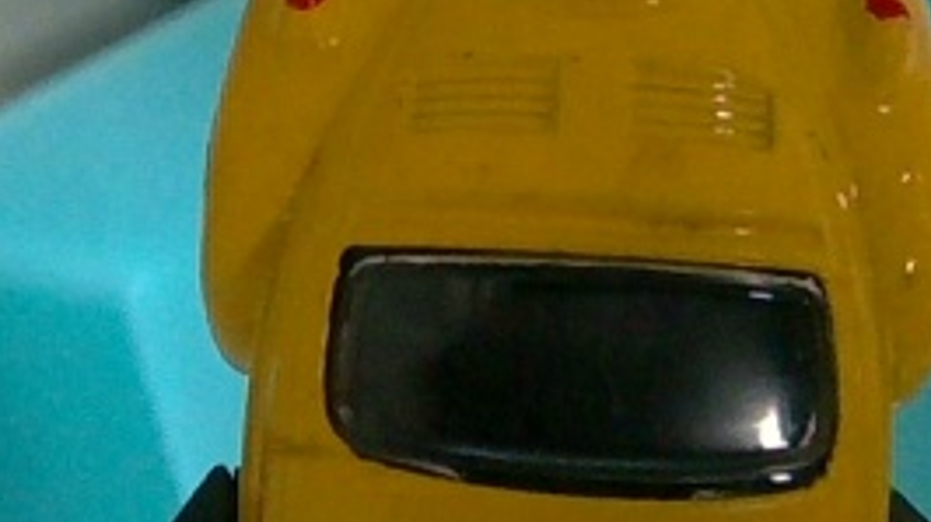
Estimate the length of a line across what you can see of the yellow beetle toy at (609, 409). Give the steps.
Real size ≈ 3.6 cm
Opposite edges: (250, 409), (897, 409)
Apparent size = 897 - 250 = 647 px
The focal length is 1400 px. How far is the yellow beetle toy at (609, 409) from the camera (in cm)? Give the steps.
Depth = focal length * real size / apparent size = 1400 * 3.6 / 647 = 7.8 cm
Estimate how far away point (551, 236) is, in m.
0.075
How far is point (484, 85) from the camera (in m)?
0.078
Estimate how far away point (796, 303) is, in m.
0.074
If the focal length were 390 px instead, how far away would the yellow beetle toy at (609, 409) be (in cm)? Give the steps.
Depth = focal length * real size / apparent size = 390 * 3.6 / 647 = 2.2 cm
